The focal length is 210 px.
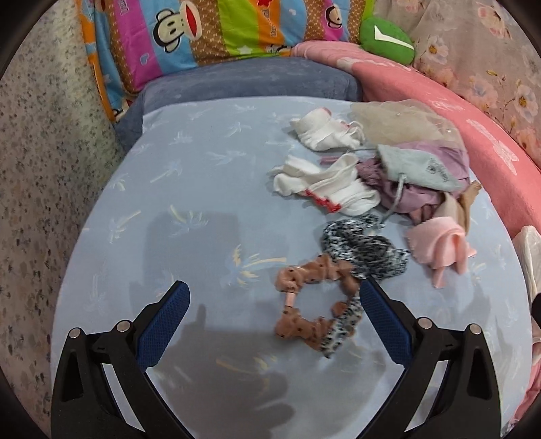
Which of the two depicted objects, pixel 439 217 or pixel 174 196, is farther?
pixel 174 196

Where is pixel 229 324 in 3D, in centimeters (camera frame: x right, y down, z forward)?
(-3.5, 7.9, 14.2)

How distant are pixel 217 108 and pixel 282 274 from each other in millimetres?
356

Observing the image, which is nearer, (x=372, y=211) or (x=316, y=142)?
(x=372, y=211)

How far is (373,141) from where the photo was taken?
257 mm

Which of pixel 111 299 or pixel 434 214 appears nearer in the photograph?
pixel 111 299

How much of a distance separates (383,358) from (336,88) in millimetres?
731

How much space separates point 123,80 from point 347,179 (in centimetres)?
83.8

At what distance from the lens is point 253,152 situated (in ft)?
0.861

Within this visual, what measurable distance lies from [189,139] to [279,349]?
0.306 metres

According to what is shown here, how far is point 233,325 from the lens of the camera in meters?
0.142

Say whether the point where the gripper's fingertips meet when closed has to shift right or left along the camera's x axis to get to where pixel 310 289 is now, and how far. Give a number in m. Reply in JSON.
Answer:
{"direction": "right", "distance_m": 0.028}

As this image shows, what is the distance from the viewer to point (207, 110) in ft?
1.172

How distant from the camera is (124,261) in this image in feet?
0.554

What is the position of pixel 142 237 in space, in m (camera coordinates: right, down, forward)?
(-0.140, 0.018, 0.186)

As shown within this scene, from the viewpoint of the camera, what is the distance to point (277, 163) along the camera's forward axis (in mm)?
247

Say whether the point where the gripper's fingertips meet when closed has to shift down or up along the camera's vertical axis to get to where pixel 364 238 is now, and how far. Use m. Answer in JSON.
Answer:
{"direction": "up", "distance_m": 0.021}

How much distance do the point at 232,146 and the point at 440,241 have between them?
274mm

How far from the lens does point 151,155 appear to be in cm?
27.4

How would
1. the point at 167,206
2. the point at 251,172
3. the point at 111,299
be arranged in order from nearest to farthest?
1. the point at 111,299
2. the point at 167,206
3. the point at 251,172

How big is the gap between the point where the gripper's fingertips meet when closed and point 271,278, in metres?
0.038

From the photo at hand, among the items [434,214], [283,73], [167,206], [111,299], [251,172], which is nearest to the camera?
[111,299]

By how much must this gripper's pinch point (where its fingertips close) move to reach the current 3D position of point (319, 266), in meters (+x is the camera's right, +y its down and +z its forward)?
(0.034, 0.001, 0.027)

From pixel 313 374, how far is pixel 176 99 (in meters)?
0.575

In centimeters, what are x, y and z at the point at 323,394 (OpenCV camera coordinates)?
(3.5, 12.6, 10.9)

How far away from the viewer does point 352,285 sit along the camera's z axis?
0.148 metres

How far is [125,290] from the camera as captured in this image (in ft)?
0.496
